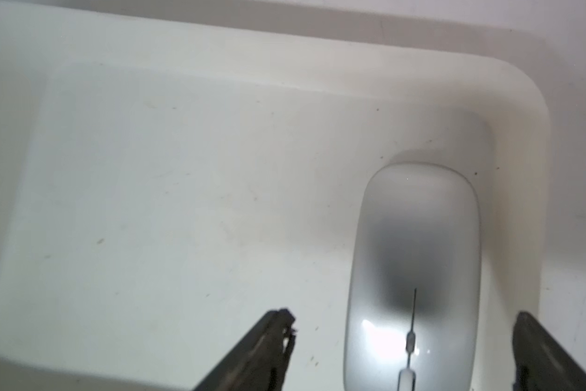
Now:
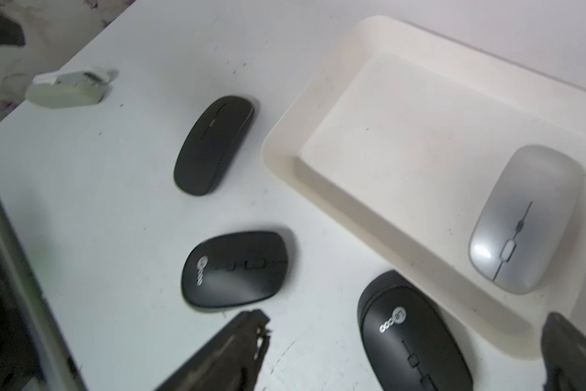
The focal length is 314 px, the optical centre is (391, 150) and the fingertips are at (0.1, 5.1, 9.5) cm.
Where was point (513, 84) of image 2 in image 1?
[321, 63]
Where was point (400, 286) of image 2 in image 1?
out of view
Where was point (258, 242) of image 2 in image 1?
out of view
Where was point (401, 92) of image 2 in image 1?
[137, 137]
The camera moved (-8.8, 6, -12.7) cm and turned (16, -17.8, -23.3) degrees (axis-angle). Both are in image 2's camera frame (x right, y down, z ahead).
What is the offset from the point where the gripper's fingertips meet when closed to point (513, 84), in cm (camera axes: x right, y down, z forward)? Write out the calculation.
Match in image 1: (321, 63)
Lens distortion: small
With the camera's turn undone = (321, 63) rotated by (-16, 17.8, 23.3) degrees = (439, 151)
Parallax in x = 439 - 513 = -74 px
Pixels from centre = 439 - 391 = 48 px
Depth = (focal length * move right - pixels from centre * move ahead) / parallax = (314 * (-8.8) - 48 * (-12.7)) / (-74) = (-2763.2 - (-609.6)) / (-74) = -2153.6 / (-74) = 29.1 cm
Right of the camera ~ 11.4 cm
Down from the camera ~ -5.7 cm
From the fingertips = (right, down, depth) - fingertips = (11.4, -5.7, 29.1) - (0.1, 5.1, 9.5) = (11.3, -10.8, 19.6) cm
Between the fingers? no
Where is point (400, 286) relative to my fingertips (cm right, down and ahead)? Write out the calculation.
Match in image 1: out of view, so can't triangulate
Depth ~ 23.0 cm
Right of the camera ~ 0.7 cm
Down from the camera ~ 9.3 cm
From the fingertips = (right, down, depth) - fingertips = (0.7, 9.3, 23.0) - (0.1, 5.1, 9.5) = (0.6, 4.2, 13.5) cm
Between the fingers? no
